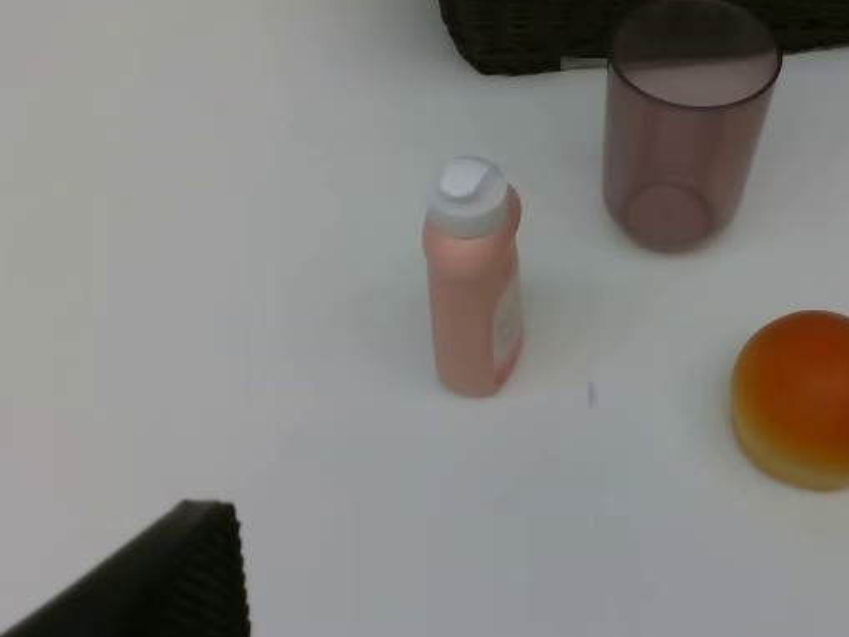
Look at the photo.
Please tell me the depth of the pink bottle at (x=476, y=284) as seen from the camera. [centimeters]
35.2 cm
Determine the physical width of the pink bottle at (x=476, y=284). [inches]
1.4 in
